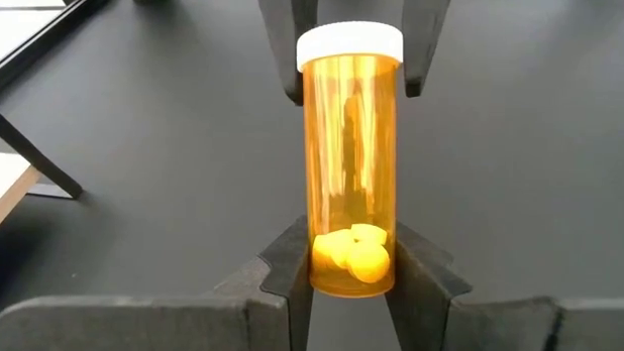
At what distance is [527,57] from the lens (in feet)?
1.037

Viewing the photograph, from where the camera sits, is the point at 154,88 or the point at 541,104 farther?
the point at 154,88

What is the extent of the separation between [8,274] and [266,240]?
7.35 inches

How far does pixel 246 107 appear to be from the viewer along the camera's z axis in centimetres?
31.8

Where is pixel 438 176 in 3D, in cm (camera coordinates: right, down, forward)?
(9.4, 0.0, 24.3)

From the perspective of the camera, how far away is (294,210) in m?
0.239

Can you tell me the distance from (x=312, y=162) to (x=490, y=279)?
6.44 inches

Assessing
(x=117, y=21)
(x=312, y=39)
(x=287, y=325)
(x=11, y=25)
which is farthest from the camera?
(x=11, y=25)

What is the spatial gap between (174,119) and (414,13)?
287 mm

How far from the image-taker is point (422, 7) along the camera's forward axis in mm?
81

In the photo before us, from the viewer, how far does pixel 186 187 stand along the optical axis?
264 millimetres

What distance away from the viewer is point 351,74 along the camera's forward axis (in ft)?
0.258

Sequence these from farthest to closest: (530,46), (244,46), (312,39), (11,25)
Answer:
(11,25)
(244,46)
(530,46)
(312,39)

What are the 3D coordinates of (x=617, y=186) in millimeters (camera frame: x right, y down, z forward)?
(209, 7, 221)

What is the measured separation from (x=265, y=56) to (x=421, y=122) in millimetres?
193

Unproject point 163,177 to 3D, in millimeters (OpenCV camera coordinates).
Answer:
(-125, 1, 274)

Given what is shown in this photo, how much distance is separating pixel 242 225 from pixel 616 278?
0.231 metres

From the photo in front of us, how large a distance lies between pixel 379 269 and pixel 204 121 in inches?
10.73

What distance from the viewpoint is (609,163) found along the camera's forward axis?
232mm

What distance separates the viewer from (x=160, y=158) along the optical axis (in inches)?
11.33

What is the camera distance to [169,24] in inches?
17.62

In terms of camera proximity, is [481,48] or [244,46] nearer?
[481,48]

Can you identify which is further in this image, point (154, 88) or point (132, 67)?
point (132, 67)
